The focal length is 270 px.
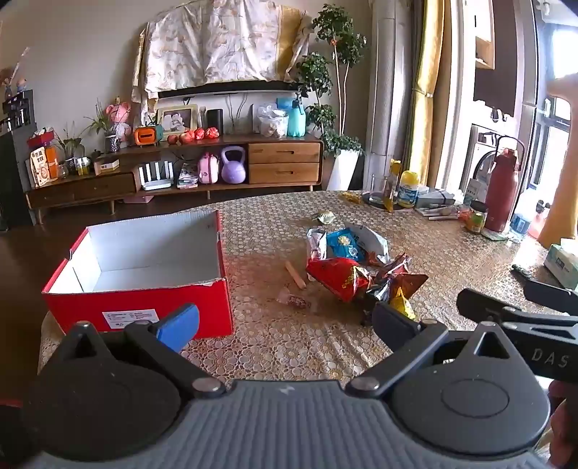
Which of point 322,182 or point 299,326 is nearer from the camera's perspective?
point 299,326

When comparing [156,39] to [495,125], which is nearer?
[156,39]

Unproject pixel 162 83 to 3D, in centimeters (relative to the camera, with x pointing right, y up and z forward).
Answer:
(-91.2, 116.4, 160.3)

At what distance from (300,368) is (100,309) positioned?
279 mm

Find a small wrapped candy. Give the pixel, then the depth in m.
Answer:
(297,300), 0.441 m

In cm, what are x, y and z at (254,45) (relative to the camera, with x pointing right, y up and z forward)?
(-22.8, 139.5, 155.5)

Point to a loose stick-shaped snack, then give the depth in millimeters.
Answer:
[295, 275], 491 millimeters

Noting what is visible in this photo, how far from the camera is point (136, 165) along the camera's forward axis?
1.754 meters

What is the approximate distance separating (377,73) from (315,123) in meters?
0.626

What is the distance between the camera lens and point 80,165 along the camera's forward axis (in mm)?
1618

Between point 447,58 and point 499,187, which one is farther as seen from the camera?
point 447,58

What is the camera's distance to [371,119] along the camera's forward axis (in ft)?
6.014

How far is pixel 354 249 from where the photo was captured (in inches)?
20.69

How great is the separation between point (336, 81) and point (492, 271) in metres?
1.729

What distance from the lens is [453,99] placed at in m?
1.429

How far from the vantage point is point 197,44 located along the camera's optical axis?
59.04 inches

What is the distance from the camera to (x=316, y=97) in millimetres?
1847

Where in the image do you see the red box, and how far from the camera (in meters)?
[145, 307], 0.306 meters

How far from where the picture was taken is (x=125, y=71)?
5.039 feet

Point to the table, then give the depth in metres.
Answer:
(452,249), 0.590 metres

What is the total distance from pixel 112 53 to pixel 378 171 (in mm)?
2357
